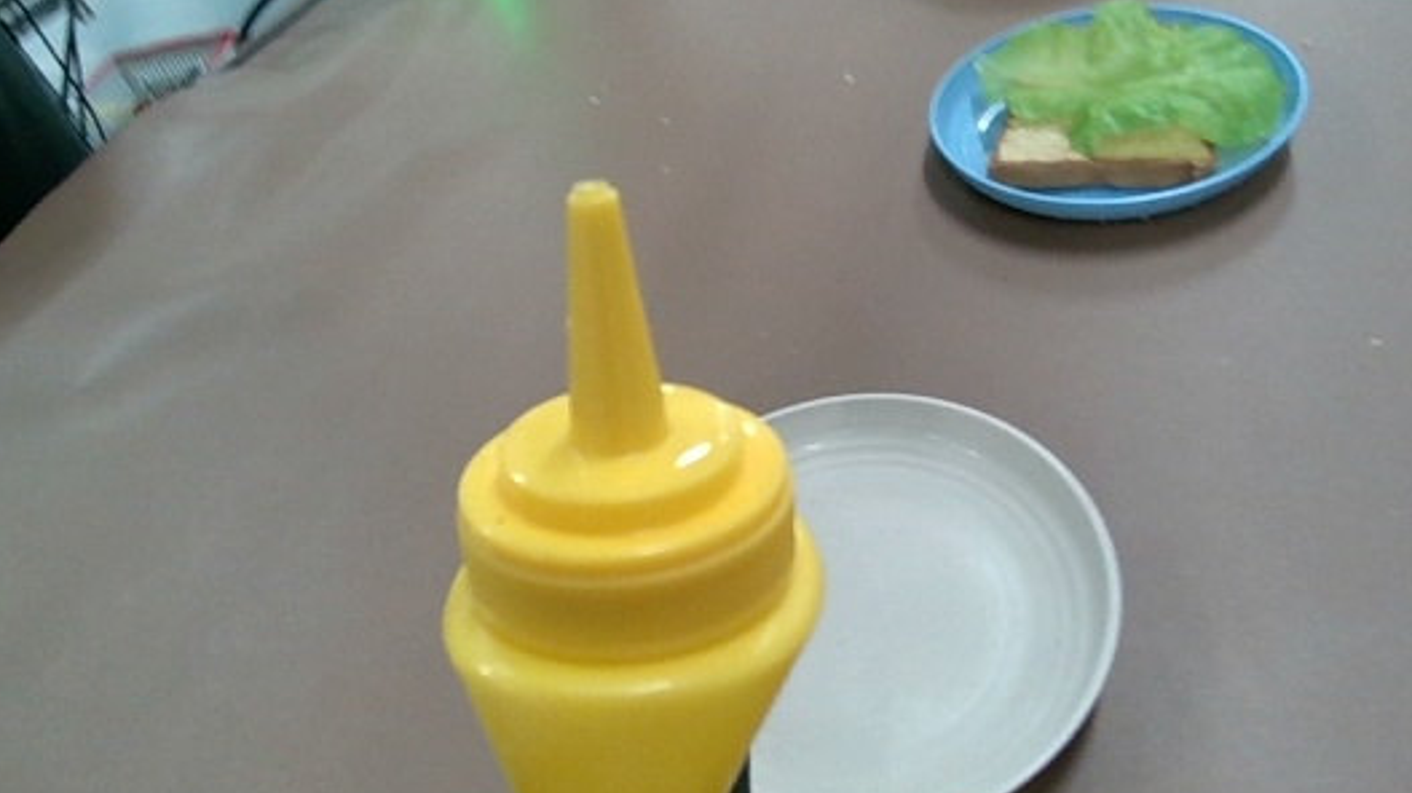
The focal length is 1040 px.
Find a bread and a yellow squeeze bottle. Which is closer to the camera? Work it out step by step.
Bread: pixel (1035, 156), depth ≈ 56.3 cm
Yellow squeeze bottle: pixel (636, 596), depth ≈ 10.4 cm
Comparison: 10.4 < 56.3
Closer to the camera: yellow squeeze bottle
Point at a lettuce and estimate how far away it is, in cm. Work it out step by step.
Pixel: (1123, 73)
Edges: (982, 82), (1274, 67)
Size in pixels = √((1274 - 982)² + (82 - 67)²) = 292 px
Real size ≈ 15.5 cm
Distance from the camera = focal length × real size / size in pixels = 1040 × 15.5 / 292 = 55.2 cm
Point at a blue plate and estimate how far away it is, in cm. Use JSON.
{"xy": [963, 121], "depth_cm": 60.3}
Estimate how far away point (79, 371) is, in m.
0.672
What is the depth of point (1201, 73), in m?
0.554
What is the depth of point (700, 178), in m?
0.661
